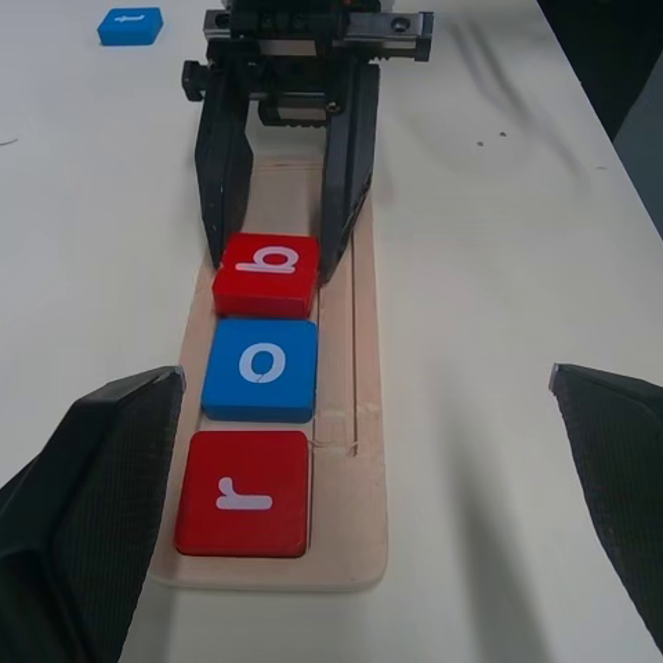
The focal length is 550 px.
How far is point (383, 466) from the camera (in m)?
0.14
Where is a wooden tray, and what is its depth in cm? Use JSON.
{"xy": [344, 558], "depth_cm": 13.0}
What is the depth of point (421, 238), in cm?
20.3
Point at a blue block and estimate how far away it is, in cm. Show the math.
Pixel: (261, 359)
Opposite edges: (207, 368), (315, 372)
Apparent span = √((315 − 207)² + (372 − 368)²) = 108 px
Actual span ≈ 3.1 cm
Depth = focal length × actual span / apparent span = 550 × 3.1 / 108 = 15.8 cm
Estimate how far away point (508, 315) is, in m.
0.18
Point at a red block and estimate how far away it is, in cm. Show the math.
Pixel: (267, 275)
Opposite edges: (216, 272), (317, 278)
Apparent span = √((317 − 216)² + (278 − 272)²) = 101 px
Actual span ≈ 3.2 cm
Depth = focal length × actual span / apparent span = 550 × 3.2 / 101 = 17.4 cm
